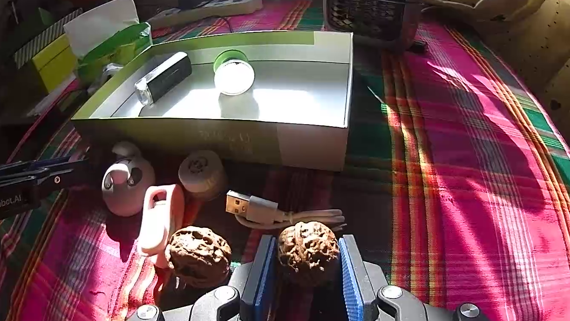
Q1. If every pixel's x is replaced by image width minus x, does the pink clip then sit to the left or right of the brown wrinkled walnut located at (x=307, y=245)?
A1. Right

Q2. A tool is carried from the brown wrinkled walnut straight over to the pink clip. Does it head right or left in the picture?
A2. Left

